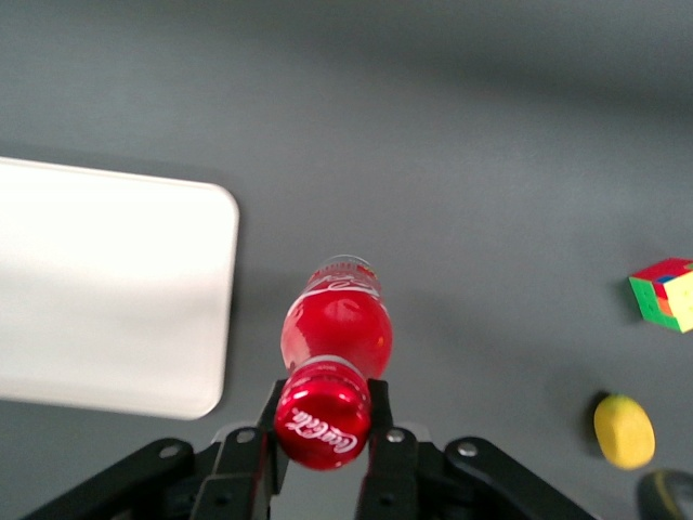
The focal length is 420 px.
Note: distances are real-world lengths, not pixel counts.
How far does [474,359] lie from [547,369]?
3.36 inches

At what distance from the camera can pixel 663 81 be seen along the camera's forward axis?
444 millimetres

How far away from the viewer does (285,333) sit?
195 millimetres

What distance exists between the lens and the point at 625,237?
0.459 meters

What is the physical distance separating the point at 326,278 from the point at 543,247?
1.083 ft

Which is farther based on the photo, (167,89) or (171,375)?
(171,375)

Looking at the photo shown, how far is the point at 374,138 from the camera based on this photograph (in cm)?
43.9

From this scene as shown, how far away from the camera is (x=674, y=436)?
484 millimetres

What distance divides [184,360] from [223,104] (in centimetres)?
27.5

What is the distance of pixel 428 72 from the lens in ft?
1.425

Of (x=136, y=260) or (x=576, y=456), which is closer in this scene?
(x=136, y=260)

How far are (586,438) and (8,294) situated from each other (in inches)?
25.98

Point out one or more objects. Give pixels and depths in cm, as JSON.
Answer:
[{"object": "bottle", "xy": [332, 330], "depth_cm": 17.6}]

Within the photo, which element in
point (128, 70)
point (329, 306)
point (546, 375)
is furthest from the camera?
point (546, 375)

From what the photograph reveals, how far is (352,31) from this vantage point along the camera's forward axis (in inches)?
16.82

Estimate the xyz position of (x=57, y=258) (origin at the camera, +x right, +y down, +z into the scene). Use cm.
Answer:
(-30.9, -0.2, 43.5)

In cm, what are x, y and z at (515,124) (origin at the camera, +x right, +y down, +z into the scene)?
(17.6, -14.6, 44.3)

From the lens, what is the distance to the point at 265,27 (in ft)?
1.389
